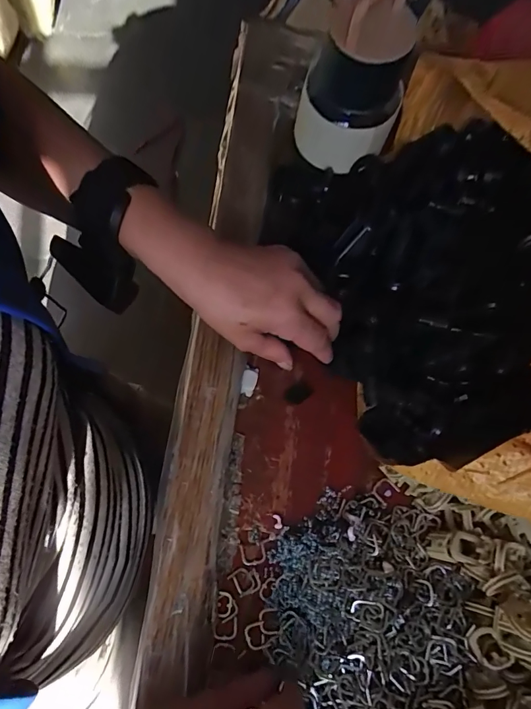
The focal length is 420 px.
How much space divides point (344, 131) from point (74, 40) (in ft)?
6.076

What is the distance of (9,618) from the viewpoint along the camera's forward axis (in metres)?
0.151

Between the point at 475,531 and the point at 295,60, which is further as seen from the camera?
the point at 295,60

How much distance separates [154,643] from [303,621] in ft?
0.354

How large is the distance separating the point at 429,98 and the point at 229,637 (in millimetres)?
455

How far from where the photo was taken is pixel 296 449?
13.17 inches

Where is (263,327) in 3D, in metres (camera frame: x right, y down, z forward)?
(-0.004, -0.012, 0.294)

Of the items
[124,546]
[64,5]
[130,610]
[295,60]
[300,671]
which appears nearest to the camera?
[300,671]

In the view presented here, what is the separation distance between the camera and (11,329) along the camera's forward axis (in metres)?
0.182

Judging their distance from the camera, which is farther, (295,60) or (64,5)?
(64,5)

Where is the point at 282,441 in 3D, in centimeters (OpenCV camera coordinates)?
(1.2, 7.6, 33.6)

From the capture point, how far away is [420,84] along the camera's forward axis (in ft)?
1.317

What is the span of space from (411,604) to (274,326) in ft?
0.721

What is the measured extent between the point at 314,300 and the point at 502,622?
0.248m

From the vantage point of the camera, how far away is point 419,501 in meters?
0.325

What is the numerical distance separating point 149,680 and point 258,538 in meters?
0.127

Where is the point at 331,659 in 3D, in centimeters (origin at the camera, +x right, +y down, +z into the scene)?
(4.6, 21.3, 25.5)

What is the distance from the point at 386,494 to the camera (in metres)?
0.329

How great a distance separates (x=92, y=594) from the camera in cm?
25.3

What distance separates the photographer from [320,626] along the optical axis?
0.869 ft

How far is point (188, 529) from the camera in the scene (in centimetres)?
28.4

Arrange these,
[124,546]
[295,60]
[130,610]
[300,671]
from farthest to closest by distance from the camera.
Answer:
[295,60]
[130,610]
[124,546]
[300,671]

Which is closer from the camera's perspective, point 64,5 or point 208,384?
point 208,384
